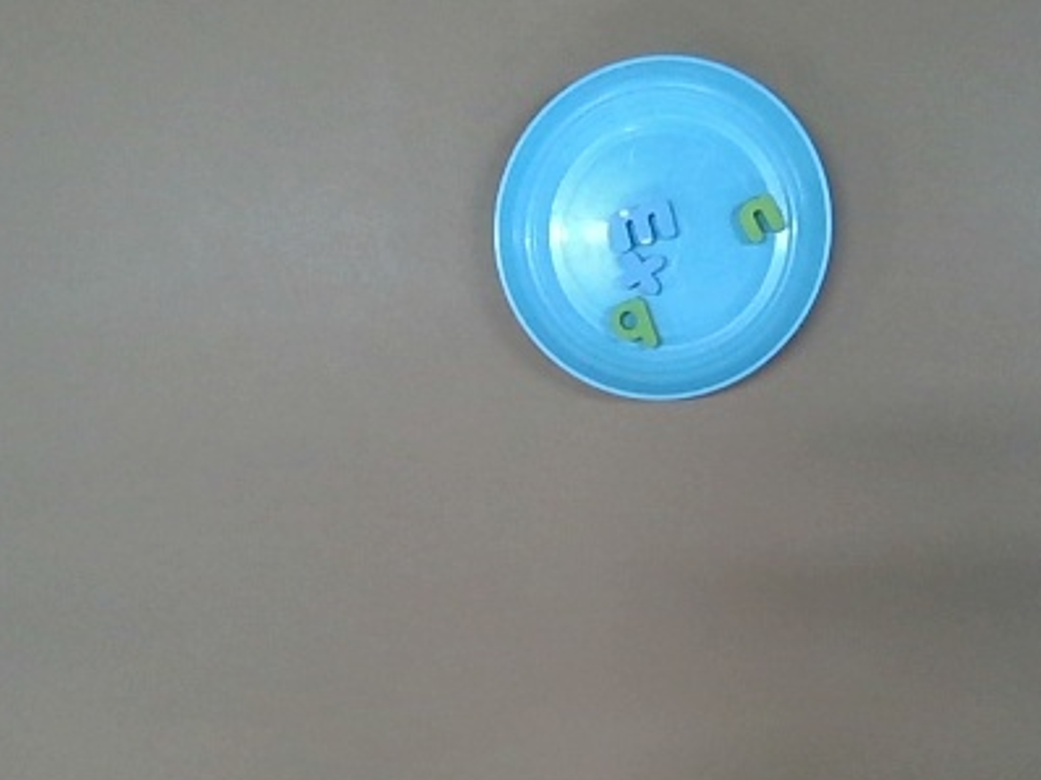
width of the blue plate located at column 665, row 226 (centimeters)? 20 cm
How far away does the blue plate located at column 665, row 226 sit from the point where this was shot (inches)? 24 in
